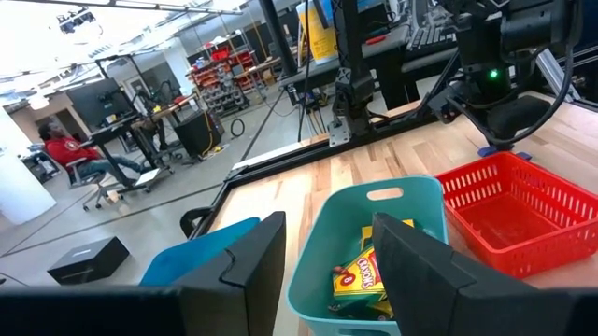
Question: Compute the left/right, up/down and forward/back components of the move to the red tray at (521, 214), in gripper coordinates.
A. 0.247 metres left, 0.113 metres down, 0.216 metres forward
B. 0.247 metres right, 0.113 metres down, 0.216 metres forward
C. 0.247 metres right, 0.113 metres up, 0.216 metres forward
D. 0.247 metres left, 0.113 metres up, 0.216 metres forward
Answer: B

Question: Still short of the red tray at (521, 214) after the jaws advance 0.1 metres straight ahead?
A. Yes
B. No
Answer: A

